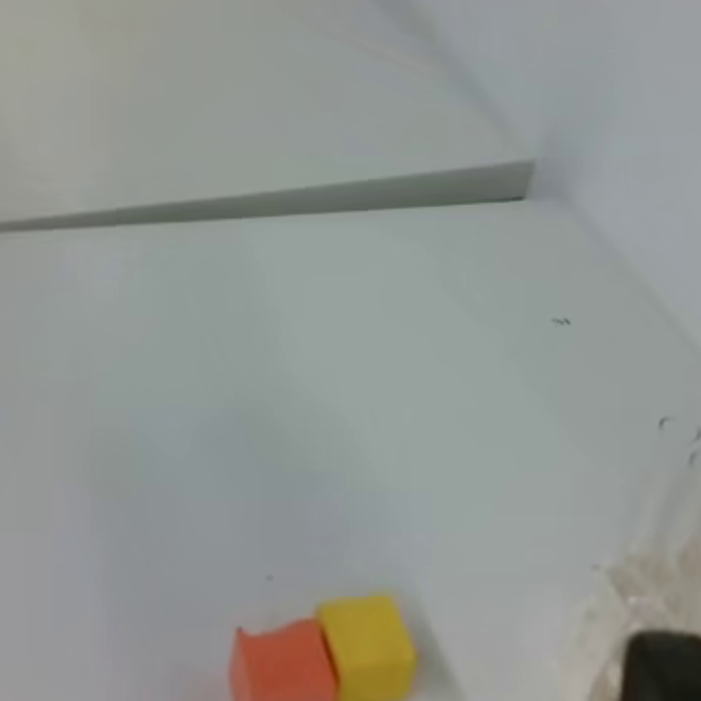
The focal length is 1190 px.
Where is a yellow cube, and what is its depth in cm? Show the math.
Location: (369, 640)
Endpoints: (333, 658), (410, 641)
Span in pixels = √((410 - 333)² + (658 - 641)²) = 79 px
True span ≈ 3.7 cm
Distance from the camera = focal length · true span / span in pixels = 1190 · 3.7 / 79 = 55.7 cm
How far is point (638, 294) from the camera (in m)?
0.853
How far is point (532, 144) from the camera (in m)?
0.968
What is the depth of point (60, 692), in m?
0.541
